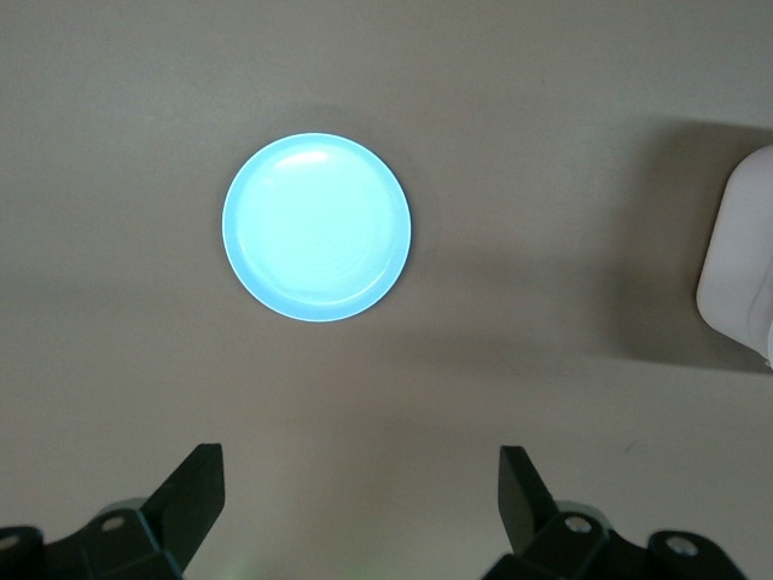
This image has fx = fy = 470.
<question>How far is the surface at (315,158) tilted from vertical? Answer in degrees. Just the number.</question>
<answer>82</answer>
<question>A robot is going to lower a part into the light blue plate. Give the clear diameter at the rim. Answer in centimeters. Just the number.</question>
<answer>17</answer>
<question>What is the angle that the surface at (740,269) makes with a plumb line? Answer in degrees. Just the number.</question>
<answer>8</answer>
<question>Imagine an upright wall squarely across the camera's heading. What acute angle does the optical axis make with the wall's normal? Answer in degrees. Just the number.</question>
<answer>77</answer>
